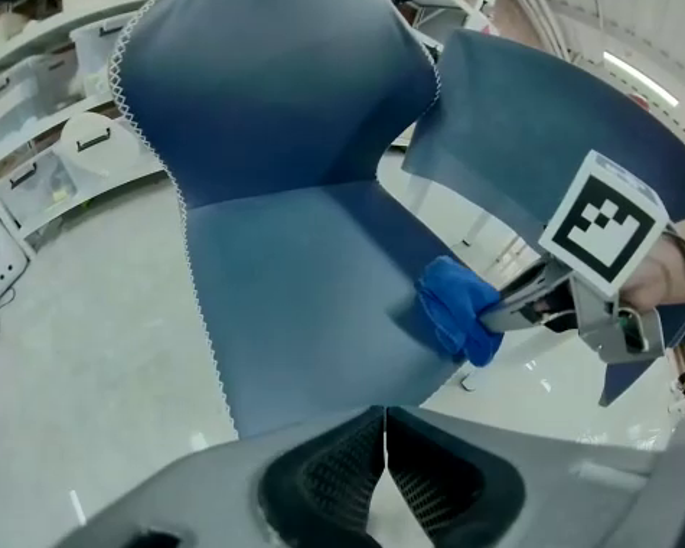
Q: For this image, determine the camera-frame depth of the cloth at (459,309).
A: 216 mm
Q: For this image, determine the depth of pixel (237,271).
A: 262 mm
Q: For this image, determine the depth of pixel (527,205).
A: 291 mm
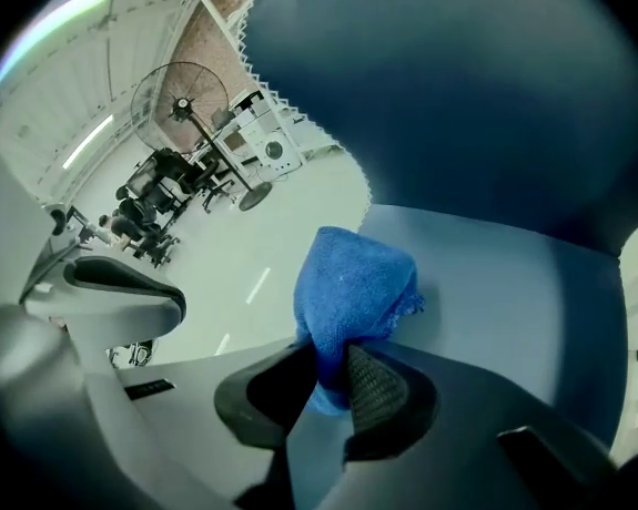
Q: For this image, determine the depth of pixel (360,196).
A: 939 mm
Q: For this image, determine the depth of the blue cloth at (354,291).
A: 101 mm
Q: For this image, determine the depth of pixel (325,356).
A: 92 mm
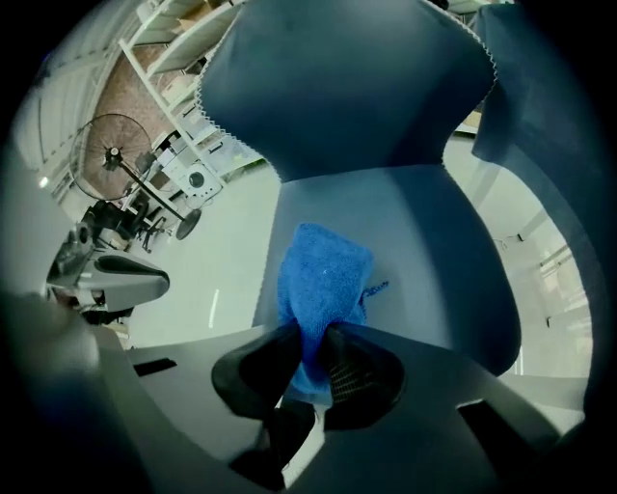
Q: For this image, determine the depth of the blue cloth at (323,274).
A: 106 mm
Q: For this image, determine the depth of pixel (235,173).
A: 1569 mm
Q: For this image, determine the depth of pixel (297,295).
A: 103 mm
